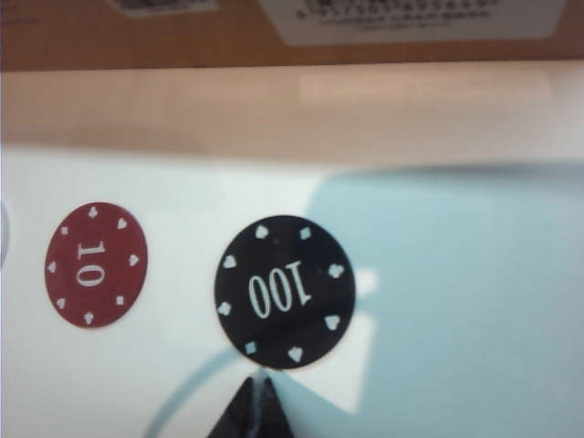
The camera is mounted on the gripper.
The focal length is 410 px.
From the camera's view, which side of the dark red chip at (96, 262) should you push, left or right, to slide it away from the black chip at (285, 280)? Right
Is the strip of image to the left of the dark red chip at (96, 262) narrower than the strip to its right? Yes
